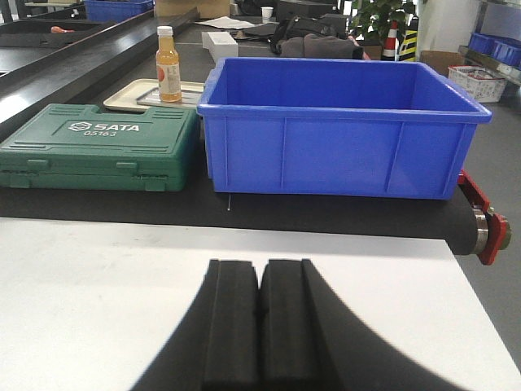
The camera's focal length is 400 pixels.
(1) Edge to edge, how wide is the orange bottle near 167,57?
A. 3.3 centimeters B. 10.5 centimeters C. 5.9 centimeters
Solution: C
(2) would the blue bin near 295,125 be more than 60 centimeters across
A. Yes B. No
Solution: B
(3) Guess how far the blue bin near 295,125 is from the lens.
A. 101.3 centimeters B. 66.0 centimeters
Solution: B
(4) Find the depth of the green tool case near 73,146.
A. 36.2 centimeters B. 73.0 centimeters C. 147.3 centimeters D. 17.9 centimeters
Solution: B
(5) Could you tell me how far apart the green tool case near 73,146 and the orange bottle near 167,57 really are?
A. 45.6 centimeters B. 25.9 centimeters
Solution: A
